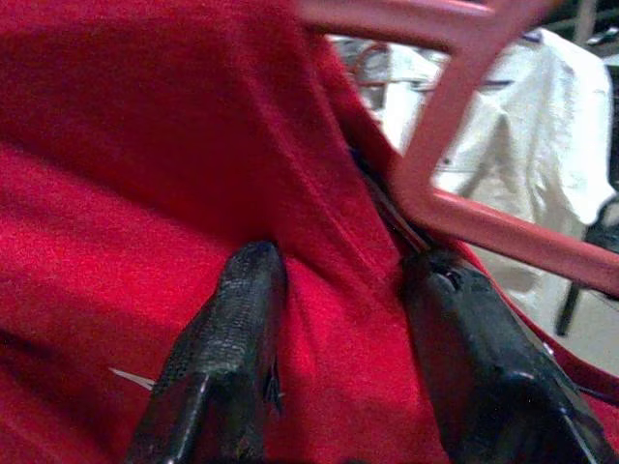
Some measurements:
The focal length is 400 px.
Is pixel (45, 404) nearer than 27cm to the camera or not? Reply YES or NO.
YES
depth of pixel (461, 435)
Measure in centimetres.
6cm
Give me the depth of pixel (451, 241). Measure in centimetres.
9cm
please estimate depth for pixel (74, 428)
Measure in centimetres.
11cm
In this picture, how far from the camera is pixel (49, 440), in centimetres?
10cm
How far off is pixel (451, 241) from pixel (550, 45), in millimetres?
616mm
